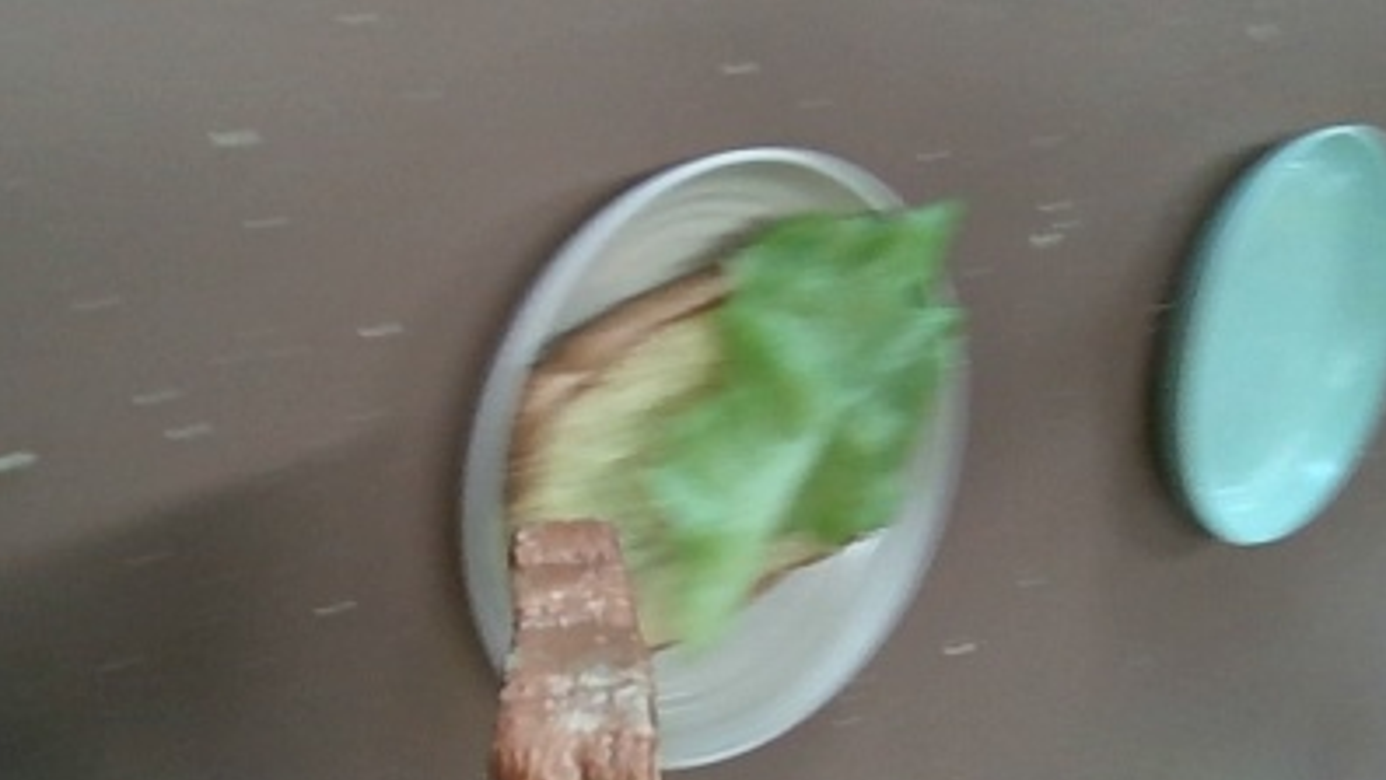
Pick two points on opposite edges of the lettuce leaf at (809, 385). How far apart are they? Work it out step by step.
True span ≈ 14.8 cm
Edge pixels: (714, 638), (874, 216)
Span in the image = √((874 − 714)² + (638 − 216)²) = 451 px
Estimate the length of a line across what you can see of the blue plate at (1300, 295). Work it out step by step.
True span ≈ 20.1 cm
Edge pixels: (1238, 544), (1342, 126)
Span in the image = √((1342 − 1238)² + (544 − 126)²) = 431 px
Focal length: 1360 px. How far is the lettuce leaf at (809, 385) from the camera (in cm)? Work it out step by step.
Distance from the camera = focal length × true span / span in the image = 1360 × 14.8 / 451 = 44.6 cm
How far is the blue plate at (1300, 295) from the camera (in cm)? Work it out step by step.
Distance from the camera = focal length × true span / span in the image = 1360 × 20.1 / 431 = 63.4 cm
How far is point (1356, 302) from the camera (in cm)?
69.4
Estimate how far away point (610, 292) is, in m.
0.399
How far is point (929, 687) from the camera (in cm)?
57.4
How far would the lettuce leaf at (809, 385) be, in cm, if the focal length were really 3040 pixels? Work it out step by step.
Distance from the camera = focal length × true span / span in the image = 3040 × 14.8 / 451 = 99.8 cm
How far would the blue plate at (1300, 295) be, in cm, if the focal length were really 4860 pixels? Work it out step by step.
Distance from the camera = focal length × true span / span in the image = 4860 × 20.1 / 431 = 226.6 cm
